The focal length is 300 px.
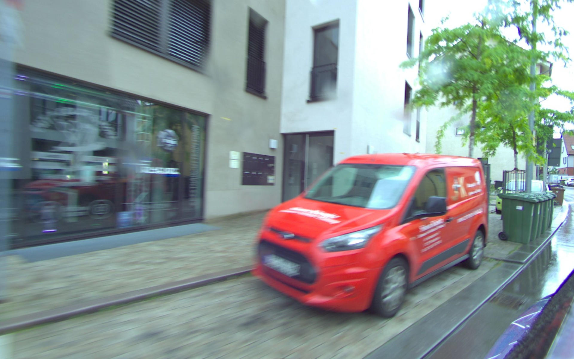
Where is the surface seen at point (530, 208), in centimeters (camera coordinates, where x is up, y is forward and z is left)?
(-69, 660, -550)

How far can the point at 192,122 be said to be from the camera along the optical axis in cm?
790

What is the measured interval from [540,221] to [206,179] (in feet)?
26.4

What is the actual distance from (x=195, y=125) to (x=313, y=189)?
4072 millimetres

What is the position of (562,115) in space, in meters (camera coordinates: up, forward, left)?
(1.80, 9.15, -8.60)

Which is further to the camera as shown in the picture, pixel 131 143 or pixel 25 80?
pixel 131 143

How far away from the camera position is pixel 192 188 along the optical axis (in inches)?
283

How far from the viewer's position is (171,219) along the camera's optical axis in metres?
7.50

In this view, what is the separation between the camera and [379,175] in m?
3.97

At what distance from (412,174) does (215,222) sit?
16.8ft

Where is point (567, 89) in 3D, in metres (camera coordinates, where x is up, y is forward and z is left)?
(2.63, 9.36, -8.96)

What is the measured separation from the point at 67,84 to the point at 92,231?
2.57 metres

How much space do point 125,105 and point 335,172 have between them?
439 centimetres

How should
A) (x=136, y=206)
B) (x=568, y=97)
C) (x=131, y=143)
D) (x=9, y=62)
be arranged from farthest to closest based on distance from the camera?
1. (x=568, y=97)
2. (x=131, y=143)
3. (x=136, y=206)
4. (x=9, y=62)

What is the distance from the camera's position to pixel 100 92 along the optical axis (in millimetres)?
5579

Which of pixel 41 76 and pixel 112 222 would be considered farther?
pixel 112 222

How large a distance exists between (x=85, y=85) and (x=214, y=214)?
3.85 meters

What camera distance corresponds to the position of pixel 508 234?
6824mm

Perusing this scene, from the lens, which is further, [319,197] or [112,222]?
[112,222]

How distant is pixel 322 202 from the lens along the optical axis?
3776 mm

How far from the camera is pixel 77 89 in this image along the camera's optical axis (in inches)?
209

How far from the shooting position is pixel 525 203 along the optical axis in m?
6.62

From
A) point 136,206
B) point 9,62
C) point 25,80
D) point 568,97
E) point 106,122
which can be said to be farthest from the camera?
point 568,97
